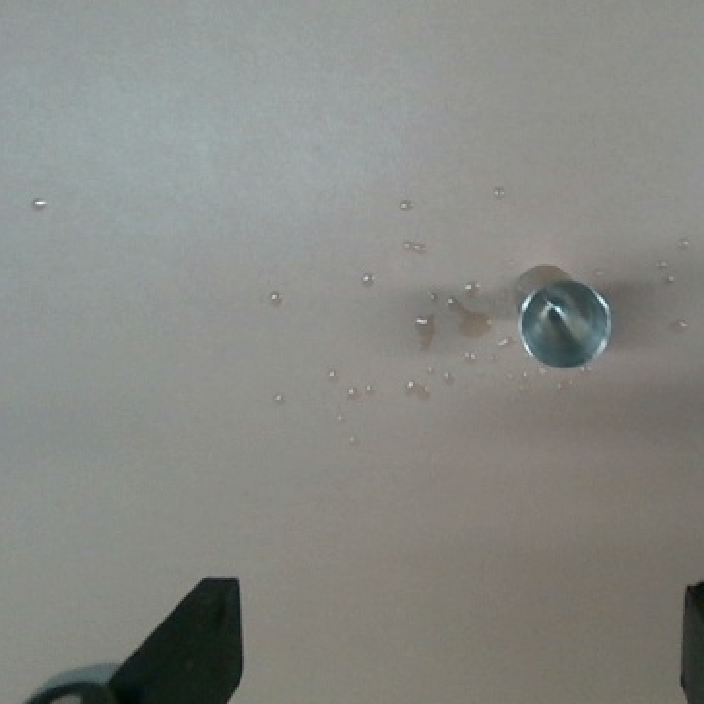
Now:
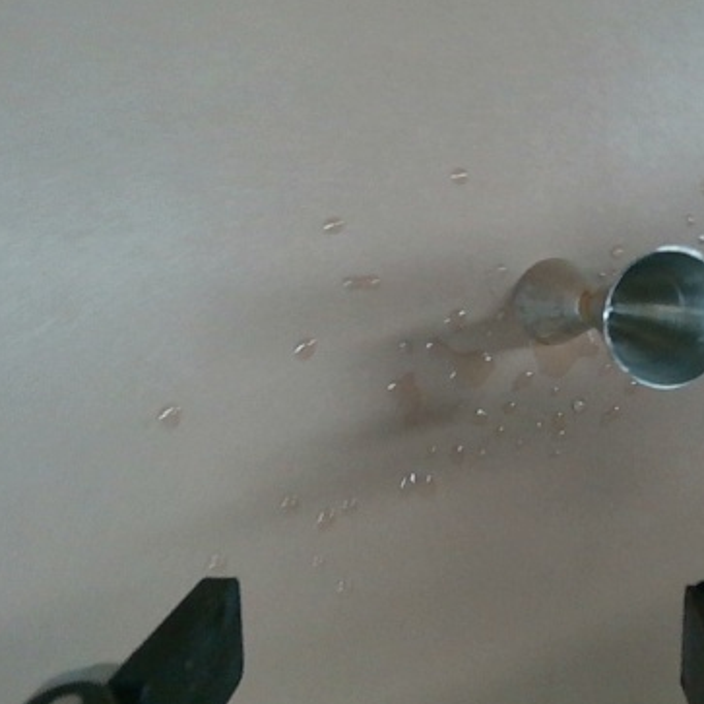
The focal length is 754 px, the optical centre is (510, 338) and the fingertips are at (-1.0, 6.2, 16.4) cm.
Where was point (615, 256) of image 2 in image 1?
[597, 275]
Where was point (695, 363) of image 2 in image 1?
[579, 360]
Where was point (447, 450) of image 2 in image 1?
[443, 374]
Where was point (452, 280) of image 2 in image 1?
[477, 262]
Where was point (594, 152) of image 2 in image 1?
[601, 199]
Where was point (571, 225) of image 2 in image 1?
[570, 246]
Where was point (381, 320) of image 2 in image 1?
[422, 276]
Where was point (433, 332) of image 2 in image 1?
[454, 293]
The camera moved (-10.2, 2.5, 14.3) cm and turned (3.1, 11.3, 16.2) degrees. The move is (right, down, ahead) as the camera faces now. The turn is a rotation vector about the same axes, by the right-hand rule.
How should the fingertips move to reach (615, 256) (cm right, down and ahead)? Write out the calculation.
In image 1: (597, 275)
Lens distortion: small
With the camera's turn undone = (597, 275) rotated by (-3.1, -11.3, -16.2) degrees = (434, 315)
Parallax in x = 434 - 615 = -181 px
Pixels from centre = 434 - 510 = -76 px
Depth = (focal length * move right - pixels from centre * move ahead) / parallax = (754 * (-10.2) - (-76) * 14.3) / (-181) = (-7690.8 - (-1086.8)) / (-181) = -6604 / (-181) = 36.5 cm
Right of the camera = (x - centre x) * depth / focal length = (615 - 510) * 36.5 / 754 = 5.1 cm
Down from the camera = (y - centre y) * depth / focal length = (256 - 338) * 36.5 / 754 = -4.0 cm
From the fingertips = (right, down, depth) - fingertips = (5.1, -4.0, 36.5) - (-1.0, 6.2, 16.4) = (6.1, -10.2, 20.1) cm
Would the fingertips close on that exact spot? no
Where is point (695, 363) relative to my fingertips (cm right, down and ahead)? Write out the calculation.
In image 1: (579, 360)
Lens distortion: small
With the camera's turn undone = (579, 360) rotated by (-3.1, -11.3, -16.2) degrees = (441, 401)
Parallax in x = 441 - 695 = -254 px
Pixels from centre = 441 - 510 = -69 px
Depth = (focal length * move right - pixels from centre * move ahead) / parallax = (754 * (-10.2) - (-69) * 14.3) / (-254) = (-7690.8 - (-986.7)) / (-254) = -6704.1 / (-254) = 26.4 cm
Right of the camera = (x - centre x) * depth / focal length = (695 - 510) * 26.4 / 754 = 6.5 cm
Down from the camera = (y - centre y) * depth / focal length = (363 - 338) * 26.4 / 754 = 0.9 cm
From the fingertips = (right, down, depth) - fingertips = (6.5, 0.9, 26.4) - (-1.0, 6.2, 16.4) = (7.5, -5.3, 10.0) cm
Would the fingertips close on that exact spot? no
